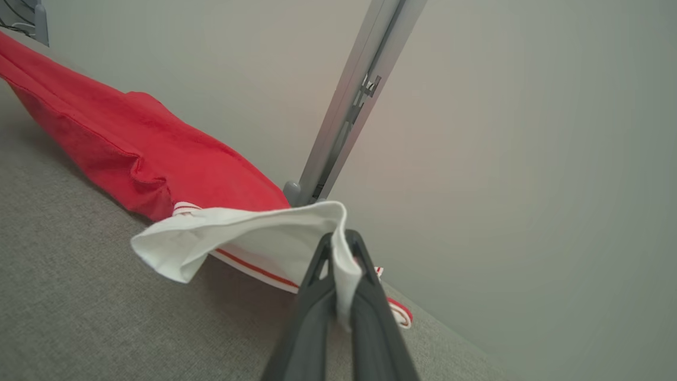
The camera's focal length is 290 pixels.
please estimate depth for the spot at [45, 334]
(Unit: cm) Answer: 14.3
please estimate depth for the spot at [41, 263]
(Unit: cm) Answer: 17.2
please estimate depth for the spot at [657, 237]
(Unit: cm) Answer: 37.3
